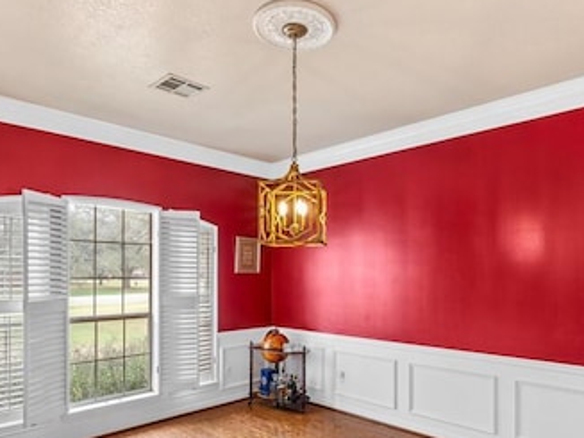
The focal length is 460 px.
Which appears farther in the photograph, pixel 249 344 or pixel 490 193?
pixel 249 344

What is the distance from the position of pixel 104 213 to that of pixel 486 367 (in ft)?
12.8

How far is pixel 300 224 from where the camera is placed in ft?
9.15

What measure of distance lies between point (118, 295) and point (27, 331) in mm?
956

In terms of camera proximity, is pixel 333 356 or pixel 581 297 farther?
pixel 333 356

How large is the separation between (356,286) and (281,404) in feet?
5.21

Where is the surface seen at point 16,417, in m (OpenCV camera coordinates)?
(-2.26, 1.66, 3.84)

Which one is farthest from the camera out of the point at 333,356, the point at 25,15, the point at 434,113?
the point at 333,356

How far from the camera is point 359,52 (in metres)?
3.12

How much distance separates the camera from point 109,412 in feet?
14.3

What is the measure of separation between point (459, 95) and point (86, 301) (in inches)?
152

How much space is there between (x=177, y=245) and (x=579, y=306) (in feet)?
12.7

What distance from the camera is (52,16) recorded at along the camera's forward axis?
2836 mm

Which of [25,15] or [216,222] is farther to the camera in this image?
[216,222]

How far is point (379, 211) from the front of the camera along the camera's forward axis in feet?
15.9

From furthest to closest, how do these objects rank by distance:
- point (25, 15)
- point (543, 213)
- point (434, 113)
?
1. point (434, 113)
2. point (543, 213)
3. point (25, 15)

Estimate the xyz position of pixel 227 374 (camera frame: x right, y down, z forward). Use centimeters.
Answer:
(-74, 186, 534)

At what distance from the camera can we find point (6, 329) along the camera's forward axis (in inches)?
153

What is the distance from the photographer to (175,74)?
139 inches

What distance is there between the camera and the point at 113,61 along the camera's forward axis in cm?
337

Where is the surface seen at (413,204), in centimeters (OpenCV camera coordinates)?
(123, -12, 455)

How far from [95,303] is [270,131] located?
7.90 feet

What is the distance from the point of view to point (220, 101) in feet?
13.2
